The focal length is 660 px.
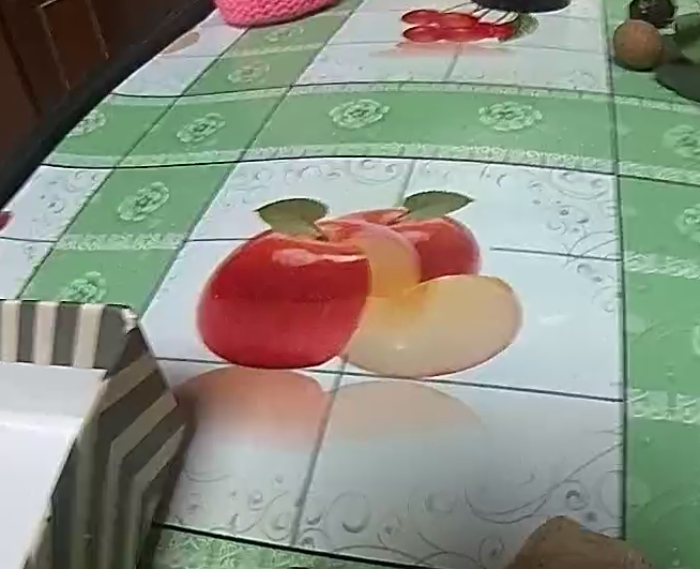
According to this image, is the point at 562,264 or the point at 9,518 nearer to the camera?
the point at 9,518

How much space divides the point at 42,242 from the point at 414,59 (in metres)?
0.176

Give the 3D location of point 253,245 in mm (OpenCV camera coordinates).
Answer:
(-30, -13, 206)

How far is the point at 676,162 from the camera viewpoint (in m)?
0.210

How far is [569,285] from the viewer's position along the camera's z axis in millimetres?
171

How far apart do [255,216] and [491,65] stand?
0.133 m

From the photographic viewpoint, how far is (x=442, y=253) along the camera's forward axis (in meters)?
0.188

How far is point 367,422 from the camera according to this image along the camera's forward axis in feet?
0.491

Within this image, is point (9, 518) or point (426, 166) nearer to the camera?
point (9, 518)

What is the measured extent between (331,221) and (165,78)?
0.575 ft

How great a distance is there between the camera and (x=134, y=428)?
12.4cm

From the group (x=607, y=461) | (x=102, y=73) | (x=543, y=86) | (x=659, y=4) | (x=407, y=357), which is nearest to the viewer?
(x=607, y=461)

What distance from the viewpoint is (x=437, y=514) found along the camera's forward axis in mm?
129

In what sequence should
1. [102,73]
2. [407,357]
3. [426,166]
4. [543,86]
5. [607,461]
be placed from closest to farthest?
[607,461], [407,357], [426,166], [543,86], [102,73]

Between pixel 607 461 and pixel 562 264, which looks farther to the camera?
pixel 562 264

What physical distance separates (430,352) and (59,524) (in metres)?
0.097

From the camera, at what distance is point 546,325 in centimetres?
16.2

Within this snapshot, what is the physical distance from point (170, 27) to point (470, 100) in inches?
8.66

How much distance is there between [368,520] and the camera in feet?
0.431

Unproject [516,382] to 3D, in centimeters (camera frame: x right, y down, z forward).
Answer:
(3.9, 2.3, 15.1)

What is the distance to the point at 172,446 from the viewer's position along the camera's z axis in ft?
0.464

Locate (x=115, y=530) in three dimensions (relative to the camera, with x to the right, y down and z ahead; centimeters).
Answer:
(-4.7, 4.4, 11.5)
